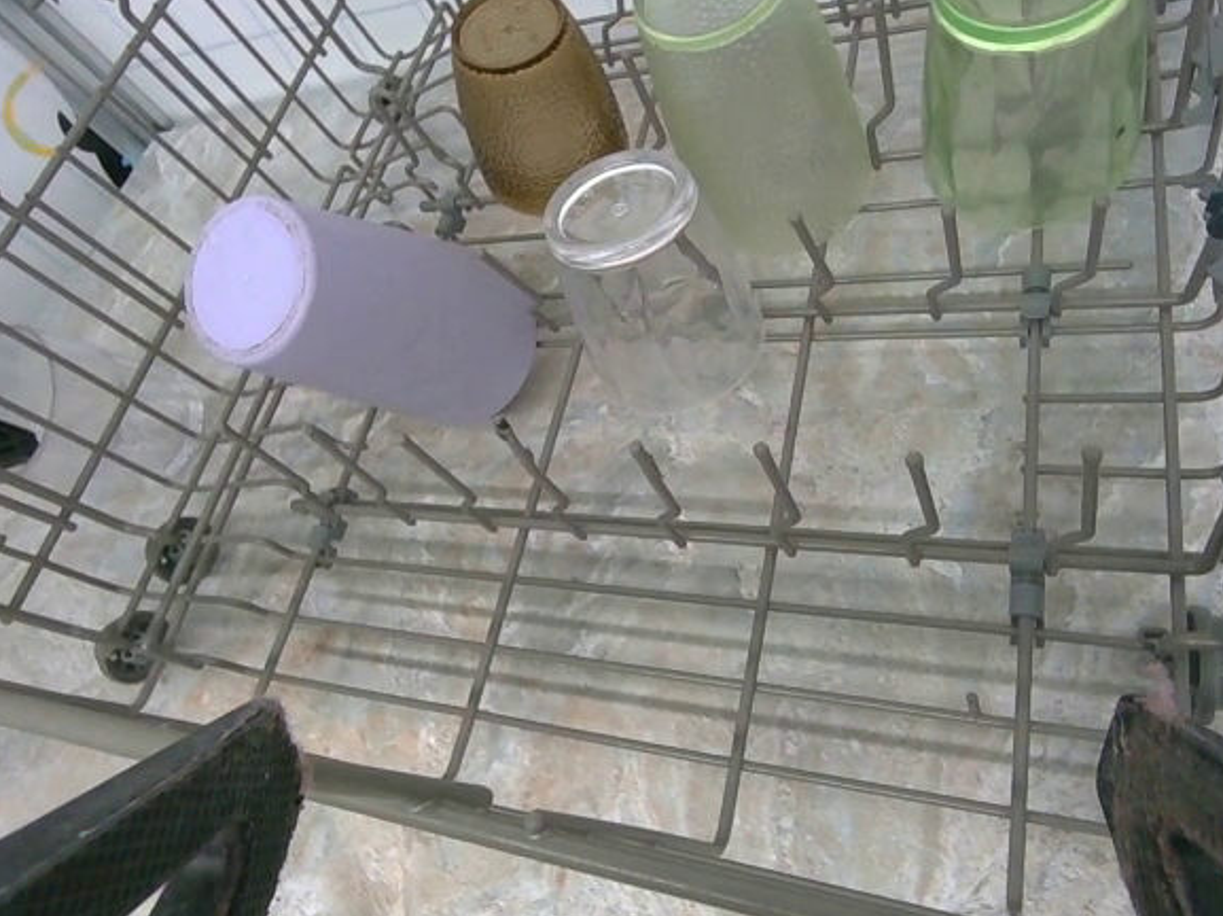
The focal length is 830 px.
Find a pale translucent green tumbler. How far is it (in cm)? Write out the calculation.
Location: (1037, 43)
Edges: (925, 80), (1143, 80)
Size in the image = 1143 - 925 = 218 px
Real size ≈ 7.3 cm
Depth = focal length * real size / size in the image = 830 * 7.3 / 218 = 27.8 cm
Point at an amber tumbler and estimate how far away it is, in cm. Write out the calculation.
Location: (537, 102)
Edges: (465, 121), (601, 66)
Size in the image = sqrt((601 - 465)^2 + (121 - 66)^2) = 147 px
Real size ≈ 6.3 cm
Depth = focal length * real size / size in the image = 830 * 6.3 / 147 = 35.6 cm
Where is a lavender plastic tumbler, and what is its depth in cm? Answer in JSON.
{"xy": [378, 314], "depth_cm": 30.5}
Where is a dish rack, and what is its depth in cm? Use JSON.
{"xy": [594, 641], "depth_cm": 35.2}
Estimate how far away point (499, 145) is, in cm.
36.1
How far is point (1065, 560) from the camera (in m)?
0.274
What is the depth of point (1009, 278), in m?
0.366
